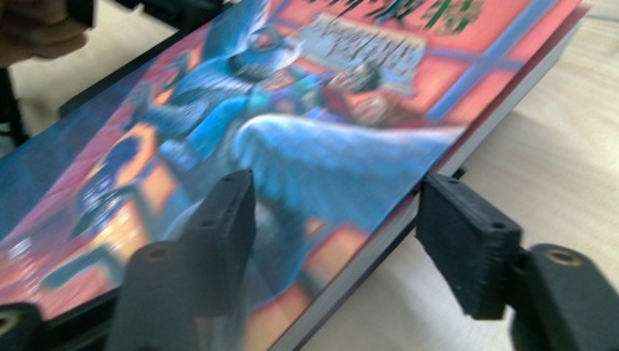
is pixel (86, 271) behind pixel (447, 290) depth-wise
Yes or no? No
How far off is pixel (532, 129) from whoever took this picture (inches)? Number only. 6.8
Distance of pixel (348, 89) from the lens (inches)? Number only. 5.2
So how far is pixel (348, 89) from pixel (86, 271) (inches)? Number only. 4.5
